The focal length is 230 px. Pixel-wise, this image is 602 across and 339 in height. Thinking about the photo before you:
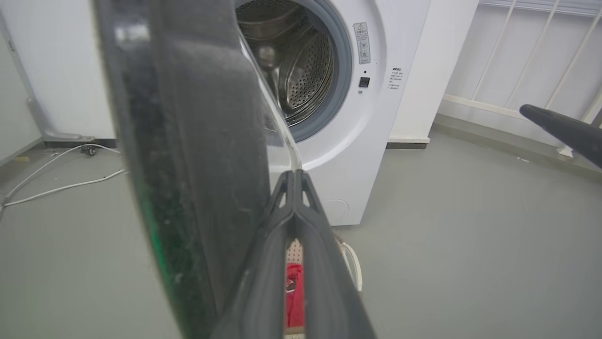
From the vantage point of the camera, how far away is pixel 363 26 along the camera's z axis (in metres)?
0.47

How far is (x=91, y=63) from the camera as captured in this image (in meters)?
0.89

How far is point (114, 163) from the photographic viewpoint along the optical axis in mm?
981

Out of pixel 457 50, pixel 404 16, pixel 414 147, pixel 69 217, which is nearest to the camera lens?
pixel 404 16

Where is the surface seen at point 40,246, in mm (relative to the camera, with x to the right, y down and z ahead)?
(-734, 239, 616)

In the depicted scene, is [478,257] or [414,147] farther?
[414,147]

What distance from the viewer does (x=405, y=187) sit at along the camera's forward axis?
1.03m

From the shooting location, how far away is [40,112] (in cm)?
94.8

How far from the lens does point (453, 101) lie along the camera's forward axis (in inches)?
70.26

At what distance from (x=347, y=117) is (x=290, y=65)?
40.3cm

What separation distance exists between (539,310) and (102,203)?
137.6 cm

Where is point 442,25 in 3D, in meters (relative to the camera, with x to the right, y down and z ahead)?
(0.661, -0.632, 1.036)

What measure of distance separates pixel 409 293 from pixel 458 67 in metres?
1.72

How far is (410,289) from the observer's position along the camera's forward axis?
24.30 inches

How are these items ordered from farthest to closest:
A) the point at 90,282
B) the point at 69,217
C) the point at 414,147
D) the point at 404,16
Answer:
the point at 414,147, the point at 69,217, the point at 90,282, the point at 404,16

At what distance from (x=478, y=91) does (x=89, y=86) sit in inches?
91.27

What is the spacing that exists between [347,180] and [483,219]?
25.80 inches

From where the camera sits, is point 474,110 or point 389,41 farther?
point 474,110

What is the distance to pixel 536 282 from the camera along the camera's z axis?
2.152ft

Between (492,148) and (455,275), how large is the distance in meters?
1.27

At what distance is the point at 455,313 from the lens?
570mm

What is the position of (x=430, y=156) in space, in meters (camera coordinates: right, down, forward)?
(0.754, -0.034, 1.316)

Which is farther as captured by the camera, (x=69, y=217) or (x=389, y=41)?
(x=69, y=217)
